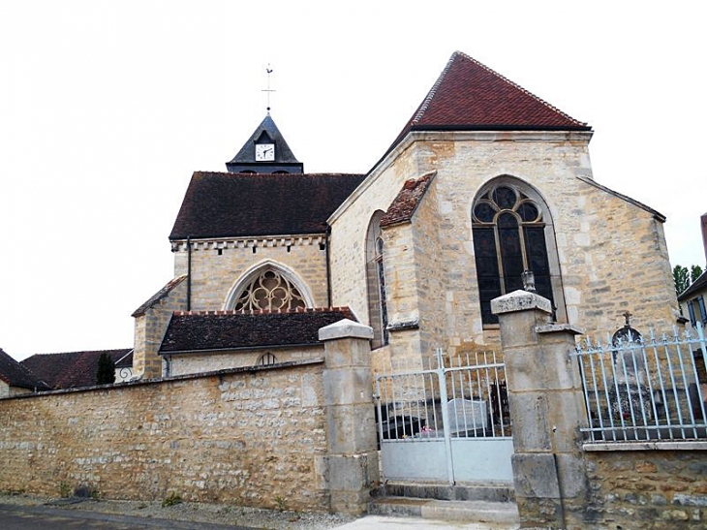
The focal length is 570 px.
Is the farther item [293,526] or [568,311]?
[568,311]

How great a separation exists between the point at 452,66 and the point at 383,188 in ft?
14.0

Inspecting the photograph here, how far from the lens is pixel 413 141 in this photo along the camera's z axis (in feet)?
41.2

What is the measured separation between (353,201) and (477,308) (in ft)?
18.6

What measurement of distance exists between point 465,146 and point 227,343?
7.17 meters

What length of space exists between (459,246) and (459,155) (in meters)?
2.10

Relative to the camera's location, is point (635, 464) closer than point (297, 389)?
Yes

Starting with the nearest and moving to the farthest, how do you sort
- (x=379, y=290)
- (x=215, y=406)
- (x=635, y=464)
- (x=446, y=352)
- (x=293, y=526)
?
(x=635, y=464)
(x=293, y=526)
(x=215, y=406)
(x=446, y=352)
(x=379, y=290)

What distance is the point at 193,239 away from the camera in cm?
1831

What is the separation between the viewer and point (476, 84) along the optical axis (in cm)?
1468

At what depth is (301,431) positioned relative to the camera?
7.44 metres

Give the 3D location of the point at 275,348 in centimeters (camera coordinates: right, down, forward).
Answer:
(-186, 199, 1354)

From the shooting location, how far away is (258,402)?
7.83m

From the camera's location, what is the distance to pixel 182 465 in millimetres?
8445

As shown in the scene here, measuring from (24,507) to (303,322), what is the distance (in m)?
6.99

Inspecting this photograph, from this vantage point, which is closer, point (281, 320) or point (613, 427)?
point (613, 427)

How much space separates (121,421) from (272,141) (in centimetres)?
2238

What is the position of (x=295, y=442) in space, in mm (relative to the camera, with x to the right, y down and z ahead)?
(-755, 2323, 7441)

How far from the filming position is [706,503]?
489 cm

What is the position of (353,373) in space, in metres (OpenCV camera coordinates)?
(-0.01, 1.38, 7.25)

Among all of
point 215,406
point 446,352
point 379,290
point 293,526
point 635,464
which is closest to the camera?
point 635,464

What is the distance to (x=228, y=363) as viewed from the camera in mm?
13406

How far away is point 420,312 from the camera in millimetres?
10641
